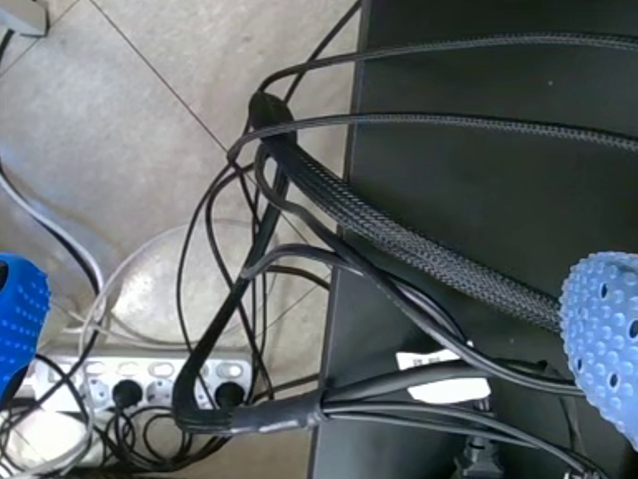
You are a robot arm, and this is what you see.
**Given the power strip seen at (x=158, y=382) and the spot at (x=632, y=295), return the one farther from the camera.
1) the power strip seen at (x=158, y=382)
2) the spot at (x=632, y=295)**
1)

**I want to know how far the spot at (x=612, y=403) is from the camera.
1) 5.7 centimetres
2) 9.6 centimetres**
2)

**quick q: the spot at (x=323, y=270) under 100 centimetres from the cam?
1) Yes
2) No**
1)

**Quick check: how far is the spot at (x=612, y=403) from the spot at (x=330, y=345)?
1) 11.8 centimetres
2) 23.0 centimetres**
2)

**Is the spot at (x=53, y=4) at a shallower depth than the spot at (x=552, y=53)?
1) Yes
2) No**
2)

**Estimate, in the real 3D scene, the distance from the power strip seen at (x=158, y=382) to the spot at (x=53, y=4).
1) 48.1 centimetres
2) 12.8 centimetres
3) 6.6 centimetres
4) 24.9 centimetres**
1)

